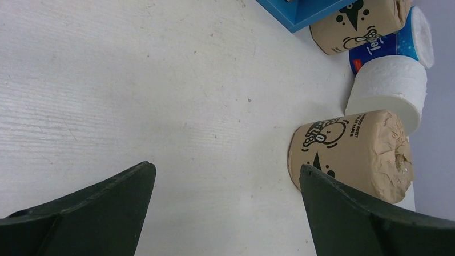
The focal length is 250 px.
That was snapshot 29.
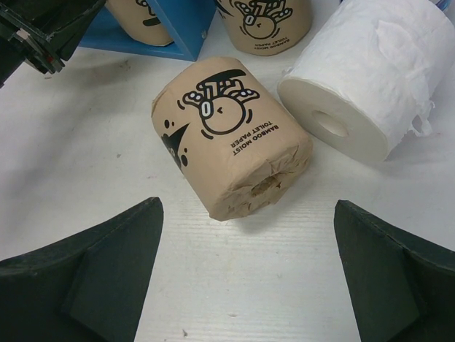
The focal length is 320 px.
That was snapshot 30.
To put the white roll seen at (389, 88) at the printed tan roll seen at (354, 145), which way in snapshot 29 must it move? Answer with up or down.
down
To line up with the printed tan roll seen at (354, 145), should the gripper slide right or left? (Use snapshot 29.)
right
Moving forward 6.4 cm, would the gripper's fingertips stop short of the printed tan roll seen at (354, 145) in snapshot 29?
yes
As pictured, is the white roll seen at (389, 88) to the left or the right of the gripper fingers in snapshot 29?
right
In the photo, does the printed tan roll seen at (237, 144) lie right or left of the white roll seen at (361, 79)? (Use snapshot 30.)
left
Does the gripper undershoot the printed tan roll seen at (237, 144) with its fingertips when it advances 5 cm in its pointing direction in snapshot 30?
yes
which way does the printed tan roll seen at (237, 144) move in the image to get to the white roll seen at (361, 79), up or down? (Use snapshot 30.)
up
